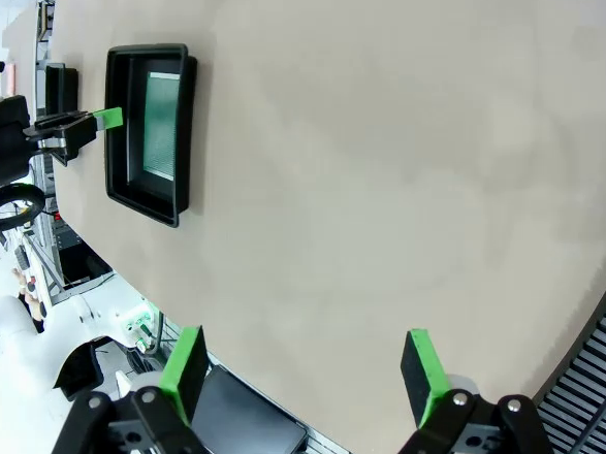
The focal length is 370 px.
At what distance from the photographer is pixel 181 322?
0.486 meters

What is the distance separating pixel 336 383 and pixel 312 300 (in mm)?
87

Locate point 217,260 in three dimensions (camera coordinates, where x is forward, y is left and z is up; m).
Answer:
(0.390, 0.092, -0.036)

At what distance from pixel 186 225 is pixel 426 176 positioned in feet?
0.916

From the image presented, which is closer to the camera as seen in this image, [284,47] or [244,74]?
[284,47]

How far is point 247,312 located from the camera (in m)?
0.383

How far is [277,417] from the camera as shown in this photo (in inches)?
24.76

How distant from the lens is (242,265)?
367mm

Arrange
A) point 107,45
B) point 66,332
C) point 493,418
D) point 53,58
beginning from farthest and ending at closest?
point 66,332 > point 53,58 > point 107,45 > point 493,418

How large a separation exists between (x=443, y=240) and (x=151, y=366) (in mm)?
866

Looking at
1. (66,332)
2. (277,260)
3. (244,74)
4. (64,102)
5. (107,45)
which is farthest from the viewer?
(66,332)

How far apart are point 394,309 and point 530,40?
0.208 meters

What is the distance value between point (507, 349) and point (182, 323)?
1.332 ft

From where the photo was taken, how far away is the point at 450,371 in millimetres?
255

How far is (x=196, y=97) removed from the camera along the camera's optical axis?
1.132ft

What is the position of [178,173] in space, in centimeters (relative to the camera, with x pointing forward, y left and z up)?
(36.6, 12.8, 5.5)

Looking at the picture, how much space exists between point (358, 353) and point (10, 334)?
0.734 m

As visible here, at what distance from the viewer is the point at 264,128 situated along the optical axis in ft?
0.992

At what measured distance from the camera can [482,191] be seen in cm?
21.1

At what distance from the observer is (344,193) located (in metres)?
0.274

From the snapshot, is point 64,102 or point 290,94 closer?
point 290,94

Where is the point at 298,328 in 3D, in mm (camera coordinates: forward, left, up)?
(342, 4, -96)

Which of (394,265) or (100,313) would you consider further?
(100,313)
